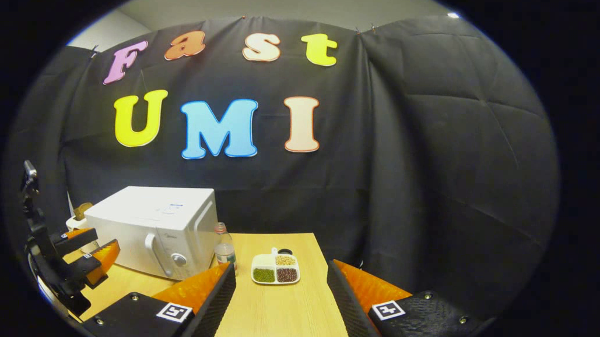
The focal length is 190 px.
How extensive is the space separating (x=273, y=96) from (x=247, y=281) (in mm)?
833

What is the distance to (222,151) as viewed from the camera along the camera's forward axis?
2.520ft

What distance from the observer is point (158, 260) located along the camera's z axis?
1.004 feet

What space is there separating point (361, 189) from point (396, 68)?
0.700 m

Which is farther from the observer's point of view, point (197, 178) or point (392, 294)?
point (197, 178)

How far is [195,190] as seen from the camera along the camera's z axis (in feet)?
1.830

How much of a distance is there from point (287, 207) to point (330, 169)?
0.960ft

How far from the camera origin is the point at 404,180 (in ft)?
2.119

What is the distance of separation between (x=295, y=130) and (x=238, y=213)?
512mm

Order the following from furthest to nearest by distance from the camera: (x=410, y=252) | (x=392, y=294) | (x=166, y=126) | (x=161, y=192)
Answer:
1. (x=166, y=126)
2. (x=410, y=252)
3. (x=161, y=192)
4. (x=392, y=294)

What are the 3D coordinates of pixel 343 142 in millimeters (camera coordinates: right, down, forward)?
(211, -147, 890)

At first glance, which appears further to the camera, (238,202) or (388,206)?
(238,202)

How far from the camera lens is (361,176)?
92.0cm

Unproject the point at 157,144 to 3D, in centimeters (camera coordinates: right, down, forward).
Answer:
(-64.7, -15.2, 67.5)

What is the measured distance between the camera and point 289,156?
0.843 m

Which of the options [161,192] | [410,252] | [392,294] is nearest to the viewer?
[392,294]

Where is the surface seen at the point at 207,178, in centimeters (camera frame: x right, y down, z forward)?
(-41.5, 4.6, 76.4)

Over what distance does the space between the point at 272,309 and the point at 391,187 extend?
653 mm

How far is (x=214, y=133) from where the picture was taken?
29.52 inches

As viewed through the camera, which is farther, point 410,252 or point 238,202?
point 238,202

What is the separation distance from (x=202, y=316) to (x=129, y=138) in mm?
996

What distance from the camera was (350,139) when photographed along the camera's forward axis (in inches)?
35.09

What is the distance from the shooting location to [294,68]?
0.794 metres
